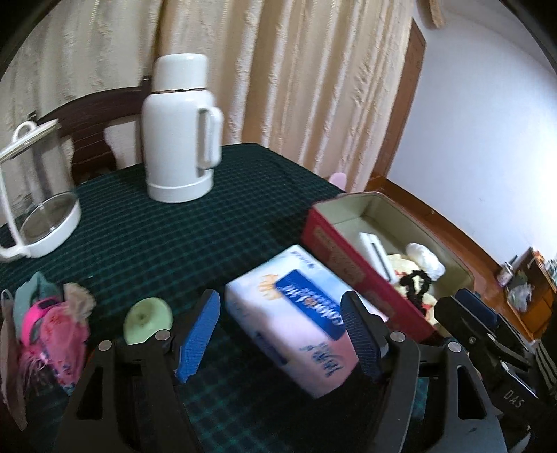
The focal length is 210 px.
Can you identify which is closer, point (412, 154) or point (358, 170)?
point (358, 170)

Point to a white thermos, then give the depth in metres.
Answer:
(181,129), 0.261 metres

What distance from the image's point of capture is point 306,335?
0.492 ft

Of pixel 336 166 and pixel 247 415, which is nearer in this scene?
pixel 247 415

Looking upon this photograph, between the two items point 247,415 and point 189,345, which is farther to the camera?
point 247,415

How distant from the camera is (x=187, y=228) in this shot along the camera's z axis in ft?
0.949

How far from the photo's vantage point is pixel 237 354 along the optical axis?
0.174 meters

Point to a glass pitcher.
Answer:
(31, 195)

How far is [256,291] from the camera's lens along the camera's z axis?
0.174 meters

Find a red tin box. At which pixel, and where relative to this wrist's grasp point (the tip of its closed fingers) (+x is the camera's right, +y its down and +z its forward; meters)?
(352, 260), offset (0.082, -0.008, 0.099)

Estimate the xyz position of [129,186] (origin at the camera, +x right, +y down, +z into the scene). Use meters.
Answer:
(-0.299, -0.098, 0.344)

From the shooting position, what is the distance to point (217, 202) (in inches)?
13.82

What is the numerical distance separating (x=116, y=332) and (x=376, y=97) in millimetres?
1521

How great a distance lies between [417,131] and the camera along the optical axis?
1.876m

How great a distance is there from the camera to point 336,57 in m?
0.693

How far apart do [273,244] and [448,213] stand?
2.600 metres

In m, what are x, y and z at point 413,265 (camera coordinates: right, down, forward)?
(0.183, 0.040, 0.252)

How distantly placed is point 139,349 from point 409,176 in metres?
2.770

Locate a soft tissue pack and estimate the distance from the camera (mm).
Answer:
(296, 314), 162 mm

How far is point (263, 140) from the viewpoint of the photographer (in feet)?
2.432

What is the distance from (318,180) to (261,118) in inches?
15.00
